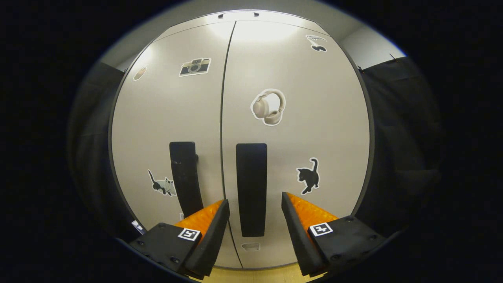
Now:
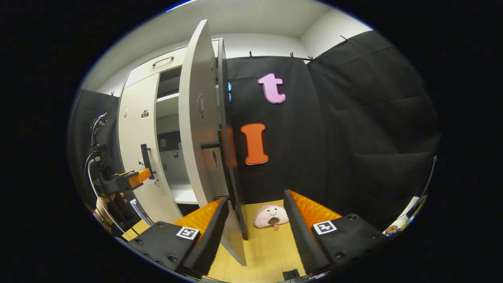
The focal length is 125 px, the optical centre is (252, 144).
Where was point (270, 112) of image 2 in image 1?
hidden
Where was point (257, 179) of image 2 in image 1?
hidden
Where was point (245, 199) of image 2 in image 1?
hidden
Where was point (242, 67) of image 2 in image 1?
hidden
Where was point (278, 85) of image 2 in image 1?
hidden
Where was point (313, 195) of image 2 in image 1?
hidden
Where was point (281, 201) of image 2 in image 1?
hidden
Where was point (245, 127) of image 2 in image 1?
hidden
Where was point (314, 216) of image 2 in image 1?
on the gripper
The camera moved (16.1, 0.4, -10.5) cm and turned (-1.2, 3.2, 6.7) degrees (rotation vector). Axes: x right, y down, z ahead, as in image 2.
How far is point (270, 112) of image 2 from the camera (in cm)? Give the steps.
Same point in image 1: hidden, so can't triangulate
Estimated depth ≈ 47.8 cm
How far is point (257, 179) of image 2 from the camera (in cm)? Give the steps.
Same point in image 1: hidden, so can't triangulate
Estimated depth ≈ 49.7 cm
